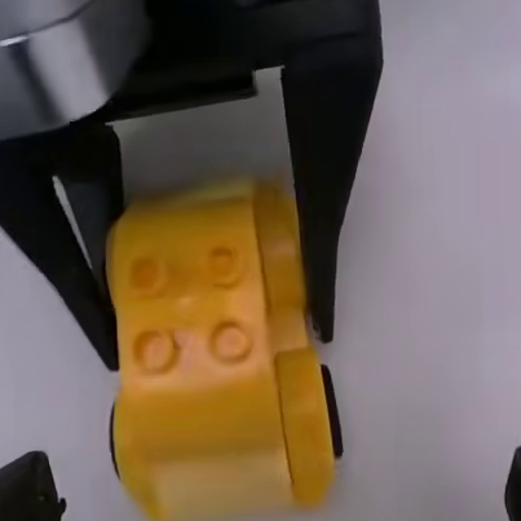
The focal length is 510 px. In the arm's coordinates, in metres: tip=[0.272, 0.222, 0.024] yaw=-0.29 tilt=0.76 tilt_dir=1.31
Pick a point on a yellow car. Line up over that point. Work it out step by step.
Yellow car: pixel (208, 404)
Going straight down, the gripper lands at: (285, 473)
Gap right in the image ≈ -0.016 m
Gap up in the image ≈ 0.015 m
Image right, in the arm's axes = (cos(yaw), sin(yaw)) = (cos(-0.29), sin(-0.29)) = (0.958, -0.286)
Image up, in the arm's axes = (-sin(yaw), cos(yaw)) = (0.286, 0.958)
Move = gap right * image right + gap up * image up = -0.016 * (0.958, -0.286) + 0.015 * (0.286, 0.958) = (-0.011, 0.019) m
Goal = tip + move = (0.272, 0.222) + (-0.011, 0.019) = (0.261, 0.241) m
Distance to move = sqrt((-0.011)^2 + 0.019^2) = 0.022 m
Already lined up (within 0.02 m)? 0.022 >= 0.02, so no
